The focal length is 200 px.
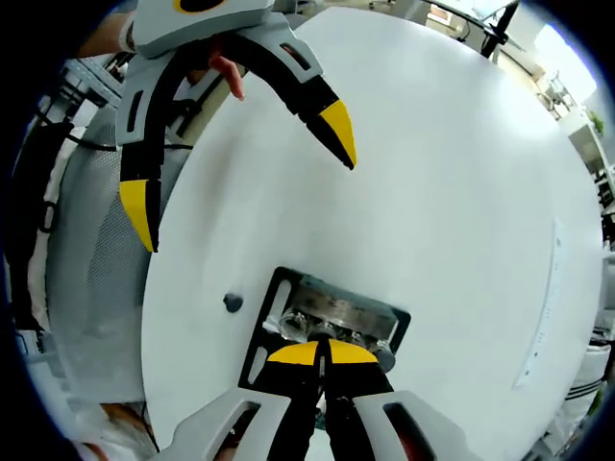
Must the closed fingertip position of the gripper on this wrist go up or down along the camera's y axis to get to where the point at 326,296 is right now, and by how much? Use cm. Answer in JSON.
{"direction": "up", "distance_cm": 2.4}

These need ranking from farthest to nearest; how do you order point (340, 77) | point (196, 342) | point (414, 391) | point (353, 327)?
point (340, 77) > point (196, 342) > point (414, 391) > point (353, 327)

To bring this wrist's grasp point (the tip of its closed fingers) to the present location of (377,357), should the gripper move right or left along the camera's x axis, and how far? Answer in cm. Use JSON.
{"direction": "right", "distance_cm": 3.6}

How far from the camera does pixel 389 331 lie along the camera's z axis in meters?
0.135

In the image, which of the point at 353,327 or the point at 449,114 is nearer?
the point at 353,327

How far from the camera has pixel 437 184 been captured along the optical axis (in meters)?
0.185

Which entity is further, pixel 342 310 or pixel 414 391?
pixel 414 391

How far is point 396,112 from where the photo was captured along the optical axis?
0.644 feet

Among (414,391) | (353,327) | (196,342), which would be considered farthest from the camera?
(196,342)

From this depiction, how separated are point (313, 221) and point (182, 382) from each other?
27.7cm

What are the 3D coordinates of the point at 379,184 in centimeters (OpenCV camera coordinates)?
(6.2, -5.8, 18.9)

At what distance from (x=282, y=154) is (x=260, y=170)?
2.9 centimetres

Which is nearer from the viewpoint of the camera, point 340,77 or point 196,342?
point 196,342

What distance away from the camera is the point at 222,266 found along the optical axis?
0.631ft

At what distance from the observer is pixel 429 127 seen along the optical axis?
0.192 meters

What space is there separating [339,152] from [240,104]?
0.190m

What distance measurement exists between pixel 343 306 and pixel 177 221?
209 millimetres

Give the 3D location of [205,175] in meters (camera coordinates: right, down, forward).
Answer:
(-0.132, -0.081, 0.205)

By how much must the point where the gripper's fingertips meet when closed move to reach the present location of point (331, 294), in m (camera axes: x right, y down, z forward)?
(0.006, -0.025, 0.018)

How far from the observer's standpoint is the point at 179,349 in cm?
18.7

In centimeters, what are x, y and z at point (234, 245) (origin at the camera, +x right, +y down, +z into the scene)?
(-8.2, 0.2, 19.4)

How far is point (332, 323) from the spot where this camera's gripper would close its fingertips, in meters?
0.015

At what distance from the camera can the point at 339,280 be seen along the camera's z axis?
0.600ft

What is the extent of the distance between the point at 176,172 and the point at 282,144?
0.153 metres

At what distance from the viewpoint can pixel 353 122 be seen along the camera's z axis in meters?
0.198

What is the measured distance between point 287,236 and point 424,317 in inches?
6.16

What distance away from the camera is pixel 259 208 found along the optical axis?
19.5cm
